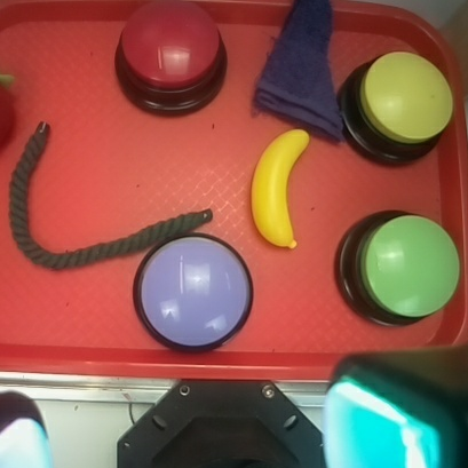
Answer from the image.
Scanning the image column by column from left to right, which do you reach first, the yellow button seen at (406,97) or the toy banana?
The toy banana
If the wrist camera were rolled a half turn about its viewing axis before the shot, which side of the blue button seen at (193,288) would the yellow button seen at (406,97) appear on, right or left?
Left
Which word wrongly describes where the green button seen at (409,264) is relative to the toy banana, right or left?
Left
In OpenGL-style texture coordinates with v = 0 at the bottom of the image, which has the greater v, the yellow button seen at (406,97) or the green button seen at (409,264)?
The yellow button
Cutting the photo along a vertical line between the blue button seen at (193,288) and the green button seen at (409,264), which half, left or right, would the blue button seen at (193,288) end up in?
Left
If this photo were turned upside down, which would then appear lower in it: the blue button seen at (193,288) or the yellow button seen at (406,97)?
The yellow button
